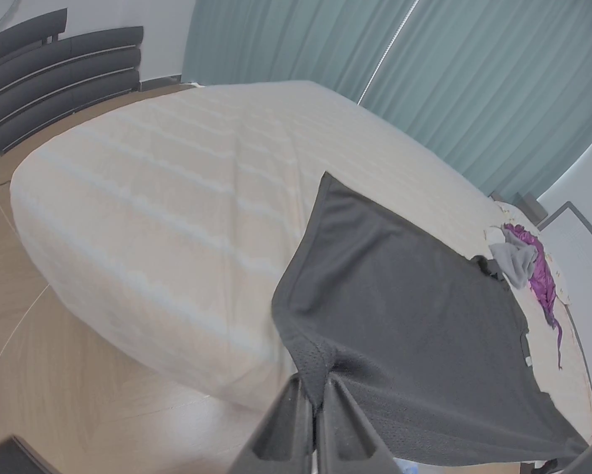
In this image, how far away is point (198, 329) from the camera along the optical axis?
0.177 m

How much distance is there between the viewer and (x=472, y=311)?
0.265 metres

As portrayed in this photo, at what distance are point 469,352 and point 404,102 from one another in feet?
5.473

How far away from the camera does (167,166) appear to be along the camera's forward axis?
0.931 ft

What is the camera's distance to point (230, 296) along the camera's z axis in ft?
0.649

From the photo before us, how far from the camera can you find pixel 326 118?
69.1 cm

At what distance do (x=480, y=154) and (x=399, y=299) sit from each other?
5.888 feet

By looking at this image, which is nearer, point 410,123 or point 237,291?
point 237,291

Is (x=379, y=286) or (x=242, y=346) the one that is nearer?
(x=242, y=346)

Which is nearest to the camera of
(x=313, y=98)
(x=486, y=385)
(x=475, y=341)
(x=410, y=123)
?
(x=486, y=385)

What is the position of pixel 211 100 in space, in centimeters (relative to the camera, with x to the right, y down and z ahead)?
(-21.7, -34.9, 49.8)

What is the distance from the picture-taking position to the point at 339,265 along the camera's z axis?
256 mm

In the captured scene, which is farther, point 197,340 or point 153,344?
point 153,344

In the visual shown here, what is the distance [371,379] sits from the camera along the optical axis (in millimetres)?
148

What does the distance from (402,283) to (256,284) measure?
20.1 cm

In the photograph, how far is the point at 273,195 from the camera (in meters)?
0.313

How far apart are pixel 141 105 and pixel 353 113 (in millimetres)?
879

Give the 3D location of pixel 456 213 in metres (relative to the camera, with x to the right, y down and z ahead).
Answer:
(0.512, -0.090, 0.592)

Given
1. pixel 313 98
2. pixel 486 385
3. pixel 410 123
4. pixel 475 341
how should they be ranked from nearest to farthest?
pixel 486 385 → pixel 475 341 → pixel 313 98 → pixel 410 123

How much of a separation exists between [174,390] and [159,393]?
0.039 meters

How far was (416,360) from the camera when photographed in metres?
0.176

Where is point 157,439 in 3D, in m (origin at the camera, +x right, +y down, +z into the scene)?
(-0.336, 0.446, 0.318)

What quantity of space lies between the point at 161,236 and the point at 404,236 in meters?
0.364
